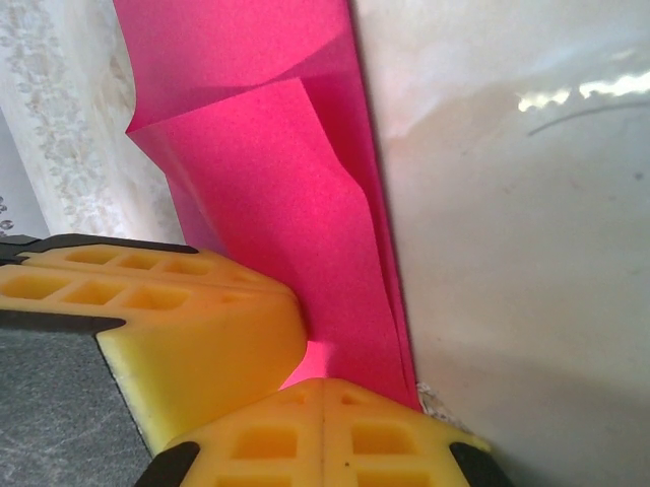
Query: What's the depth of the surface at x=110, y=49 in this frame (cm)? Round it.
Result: 13 cm
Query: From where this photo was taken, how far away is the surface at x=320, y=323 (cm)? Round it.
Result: 8 cm
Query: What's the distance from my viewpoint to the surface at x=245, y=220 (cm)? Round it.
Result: 9 cm
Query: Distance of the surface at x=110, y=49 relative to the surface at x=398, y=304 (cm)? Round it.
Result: 13 cm
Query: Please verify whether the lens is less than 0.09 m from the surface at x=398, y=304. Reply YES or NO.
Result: YES
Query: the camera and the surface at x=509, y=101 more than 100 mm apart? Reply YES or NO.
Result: NO
